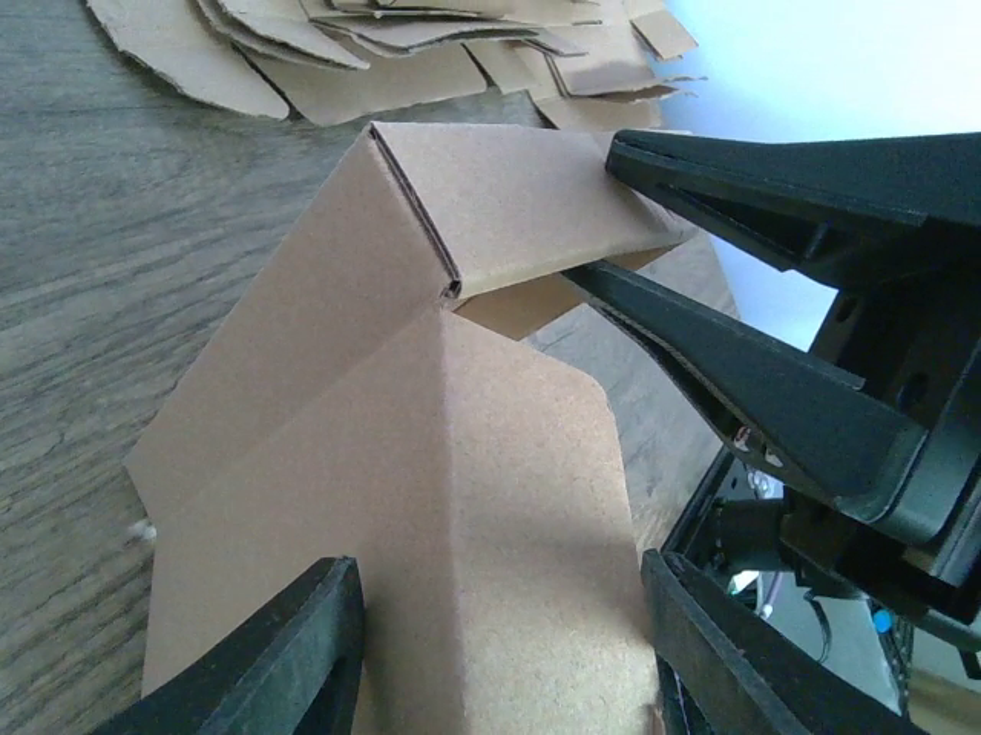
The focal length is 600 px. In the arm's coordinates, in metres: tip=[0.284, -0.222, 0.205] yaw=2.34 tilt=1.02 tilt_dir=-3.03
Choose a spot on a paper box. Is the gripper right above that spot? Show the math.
Paper box: at (353, 420)
Going straight down, the gripper lands at: (500, 591)
Error right in the image ≈ -0.015 m
Error up in the image ≈ 0.029 m
Image right, in the arm's axes = (cos(yaw), sin(yaw)) = (cos(2.34), sin(2.34)) = (-0.696, 0.718)
Image up, in the arm's axes = (-sin(yaw), cos(yaw)) = (-0.718, -0.696)
Move = error right · image right + error up · image up = -0.015 · (-0.696, 0.718) + 0.029 · (-0.718, -0.696) = (-0.010, -0.031) m
New position = tip + move = (0.284, -0.222) + (-0.010, -0.031) = (0.274, -0.253) m
Length of the move = √((-0.010)² + (-0.031)²) = 0.033 m
Lined up (within 0.02 m)? 0.033 ≥ 0.02, so no
